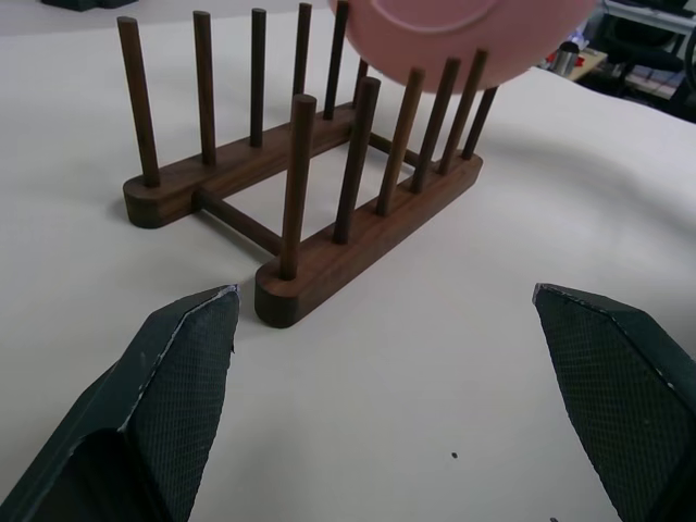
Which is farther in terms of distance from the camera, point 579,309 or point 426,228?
point 426,228

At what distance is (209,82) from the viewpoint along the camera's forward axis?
0.218 m

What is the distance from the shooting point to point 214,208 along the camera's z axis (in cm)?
22.9

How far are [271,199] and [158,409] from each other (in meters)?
0.209

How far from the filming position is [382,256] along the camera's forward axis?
0.236 meters

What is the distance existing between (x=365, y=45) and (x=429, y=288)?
175 mm

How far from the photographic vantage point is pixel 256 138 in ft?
0.884

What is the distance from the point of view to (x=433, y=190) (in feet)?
0.882

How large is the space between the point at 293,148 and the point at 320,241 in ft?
0.225

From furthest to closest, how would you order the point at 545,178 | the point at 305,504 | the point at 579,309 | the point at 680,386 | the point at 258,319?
the point at 545,178
the point at 258,319
the point at 305,504
the point at 579,309
the point at 680,386

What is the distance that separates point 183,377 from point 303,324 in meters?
0.120

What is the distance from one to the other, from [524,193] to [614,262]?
8.3 centimetres

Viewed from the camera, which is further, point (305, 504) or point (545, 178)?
point (545, 178)

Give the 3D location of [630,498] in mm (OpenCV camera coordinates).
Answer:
(46, 39, 69)

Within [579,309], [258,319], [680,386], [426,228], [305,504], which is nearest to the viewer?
[680,386]

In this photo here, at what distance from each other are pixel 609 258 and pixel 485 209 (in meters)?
0.083

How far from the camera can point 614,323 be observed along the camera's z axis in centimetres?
7.4

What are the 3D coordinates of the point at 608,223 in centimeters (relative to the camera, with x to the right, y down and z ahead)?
(18.7, -2.7, 30.7)

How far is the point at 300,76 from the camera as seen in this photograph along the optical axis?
27.4 cm

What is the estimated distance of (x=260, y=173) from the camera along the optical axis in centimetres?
27.3

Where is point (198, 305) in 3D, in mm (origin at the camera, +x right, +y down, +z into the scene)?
(-28, 8, 80)

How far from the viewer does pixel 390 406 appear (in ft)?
0.538

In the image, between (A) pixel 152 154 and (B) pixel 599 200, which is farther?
(B) pixel 599 200
